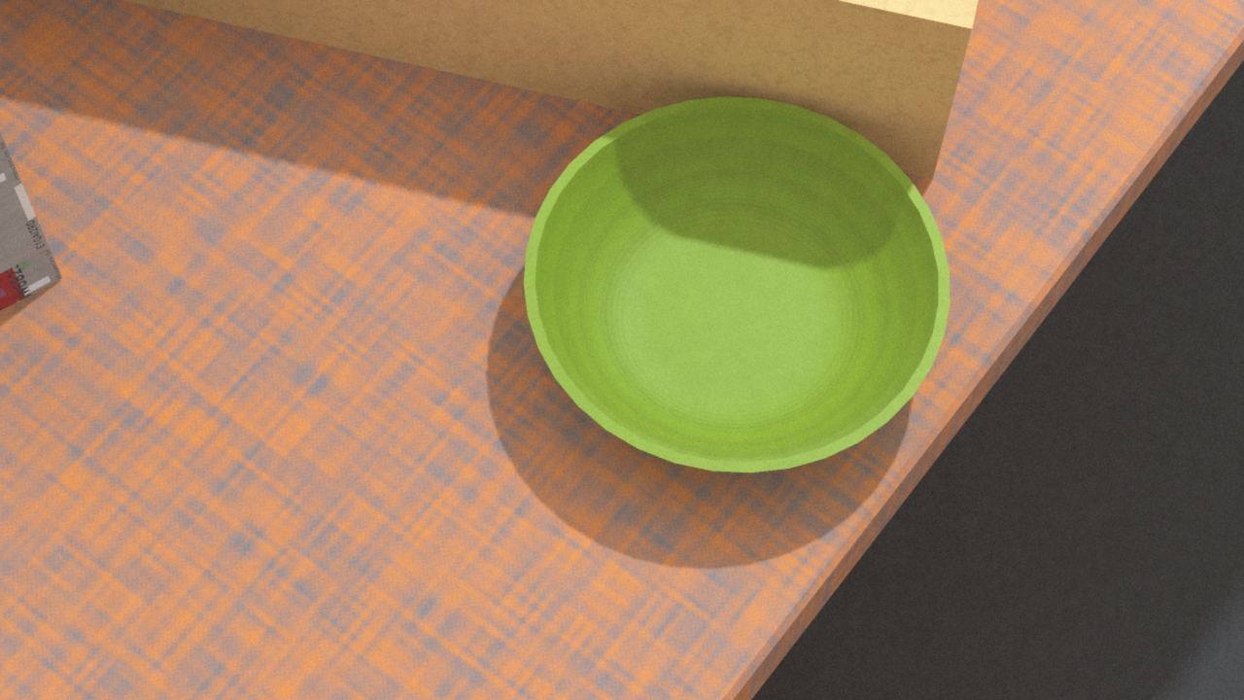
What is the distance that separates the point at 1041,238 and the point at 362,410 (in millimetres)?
196

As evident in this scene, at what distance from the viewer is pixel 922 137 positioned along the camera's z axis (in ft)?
2.117

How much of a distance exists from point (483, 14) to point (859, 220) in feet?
0.390

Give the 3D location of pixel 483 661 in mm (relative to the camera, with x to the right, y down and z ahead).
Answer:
(-36, 80, 596)

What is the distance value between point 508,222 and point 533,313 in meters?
0.051

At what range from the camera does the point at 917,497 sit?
144.5cm

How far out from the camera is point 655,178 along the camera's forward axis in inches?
25.44

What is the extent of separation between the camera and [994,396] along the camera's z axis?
4.845ft

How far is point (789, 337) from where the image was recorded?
635 millimetres

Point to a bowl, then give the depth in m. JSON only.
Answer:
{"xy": [737, 284], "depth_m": 0.642}

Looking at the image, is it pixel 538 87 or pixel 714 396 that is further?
pixel 538 87

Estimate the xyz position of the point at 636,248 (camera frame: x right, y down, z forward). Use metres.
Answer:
(0.004, -0.028, 0.645)

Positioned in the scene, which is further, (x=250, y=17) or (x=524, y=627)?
(x=250, y=17)

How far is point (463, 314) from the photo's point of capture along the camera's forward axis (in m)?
0.641

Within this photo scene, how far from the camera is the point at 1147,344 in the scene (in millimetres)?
1495

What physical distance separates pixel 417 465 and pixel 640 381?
0.064 meters

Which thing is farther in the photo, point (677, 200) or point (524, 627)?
point (677, 200)

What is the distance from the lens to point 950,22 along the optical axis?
596mm
